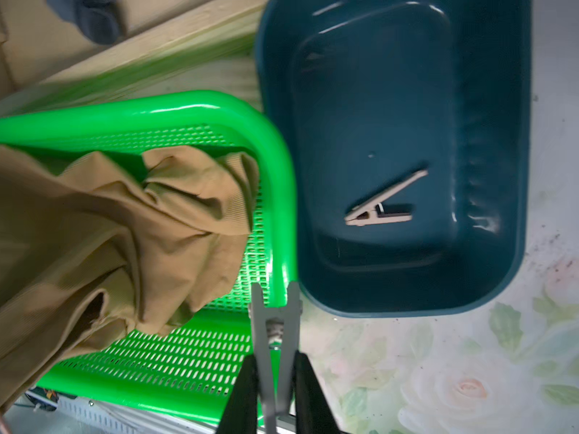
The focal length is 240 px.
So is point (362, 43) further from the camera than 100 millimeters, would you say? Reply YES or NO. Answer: YES
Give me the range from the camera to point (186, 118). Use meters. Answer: Point (186, 118) has a depth from the camera of 0.171 meters.
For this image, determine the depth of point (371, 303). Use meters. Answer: From where the picture was taken, point (371, 303) is about 0.216 meters away.
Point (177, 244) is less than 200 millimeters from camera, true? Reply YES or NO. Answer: NO
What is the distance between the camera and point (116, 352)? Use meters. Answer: The estimated depth of point (116, 352) from the camera is 0.273 meters.
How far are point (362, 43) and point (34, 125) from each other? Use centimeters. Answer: Point (362, 43) and point (34, 125) are 28.4 centimeters apart.
